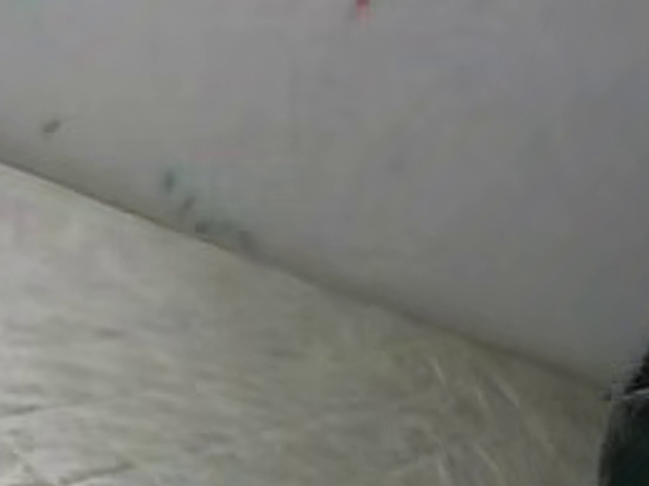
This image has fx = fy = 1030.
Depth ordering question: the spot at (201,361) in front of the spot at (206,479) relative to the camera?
Nope.

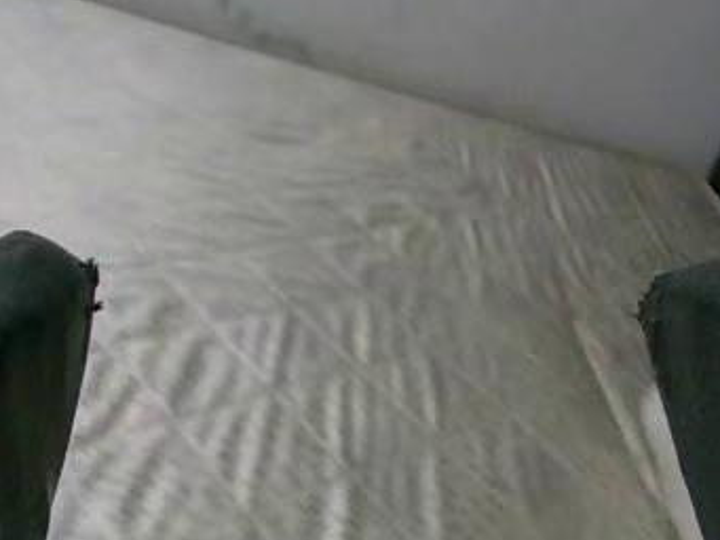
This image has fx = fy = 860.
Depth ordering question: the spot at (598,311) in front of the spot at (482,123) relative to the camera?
Yep.

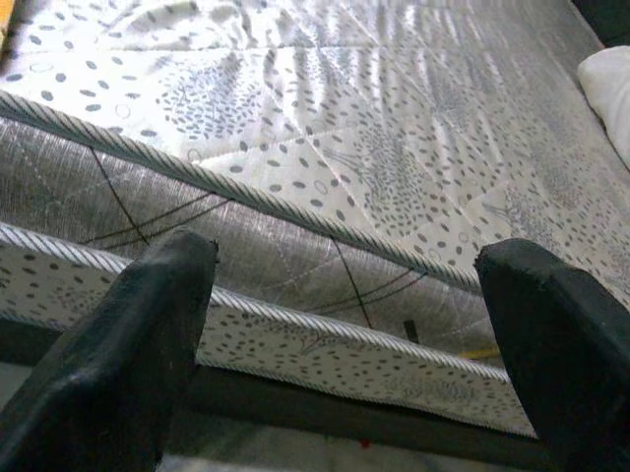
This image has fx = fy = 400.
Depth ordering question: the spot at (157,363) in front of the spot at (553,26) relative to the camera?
Yep.

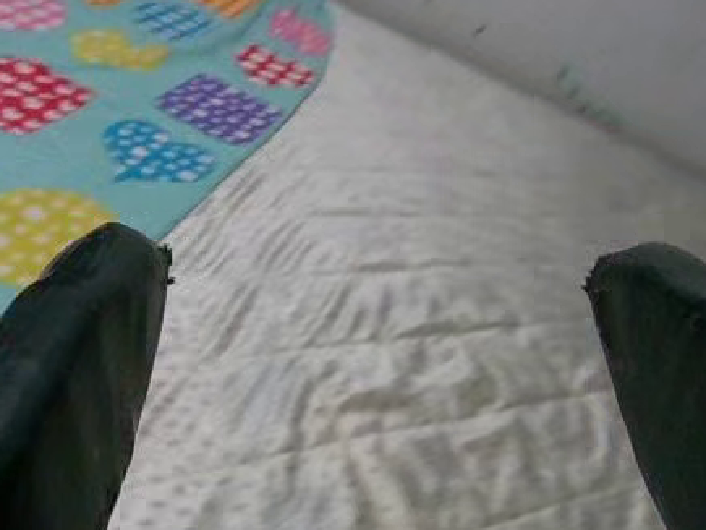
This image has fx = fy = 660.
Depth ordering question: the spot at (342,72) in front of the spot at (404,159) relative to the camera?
Nope.

